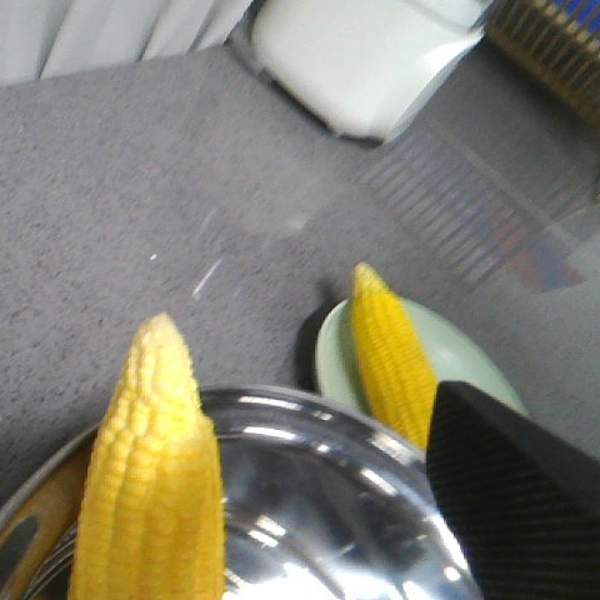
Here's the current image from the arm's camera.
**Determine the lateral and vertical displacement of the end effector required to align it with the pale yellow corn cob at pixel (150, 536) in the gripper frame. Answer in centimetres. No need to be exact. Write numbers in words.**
left: two centimetres / down: six centimetres

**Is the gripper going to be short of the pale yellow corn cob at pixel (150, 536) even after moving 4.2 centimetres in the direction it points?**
no

